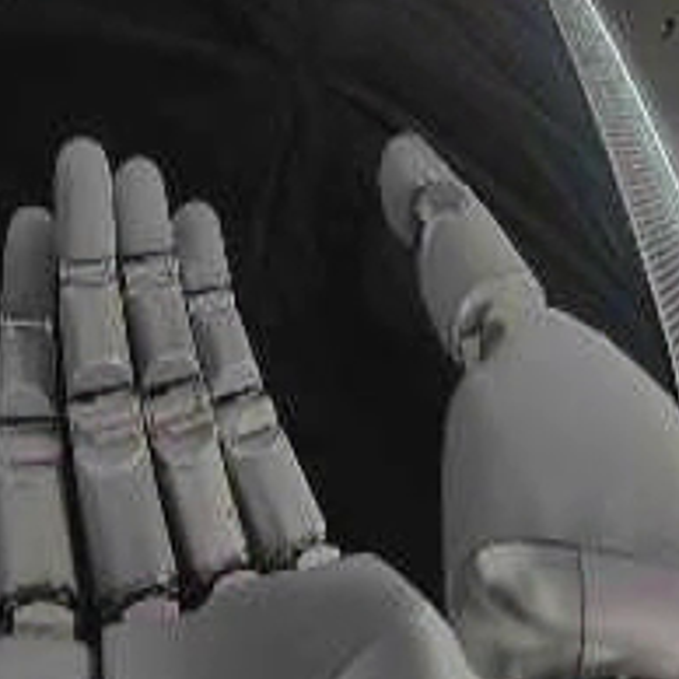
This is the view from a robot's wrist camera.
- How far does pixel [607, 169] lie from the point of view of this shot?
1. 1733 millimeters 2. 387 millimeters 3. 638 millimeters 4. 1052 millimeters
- 1. 1733 millimeters
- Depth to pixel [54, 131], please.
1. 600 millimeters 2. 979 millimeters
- 1. 600 millimeters
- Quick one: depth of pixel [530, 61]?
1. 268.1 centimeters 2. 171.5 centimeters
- 2. 171.5 centimeters
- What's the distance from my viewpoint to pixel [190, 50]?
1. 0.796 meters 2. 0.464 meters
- 1. 0.796 meters
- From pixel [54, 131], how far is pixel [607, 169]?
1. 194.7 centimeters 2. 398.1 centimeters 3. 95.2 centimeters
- 1. 194.7 centimeters
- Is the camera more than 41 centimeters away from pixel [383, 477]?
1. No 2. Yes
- 2. Yes
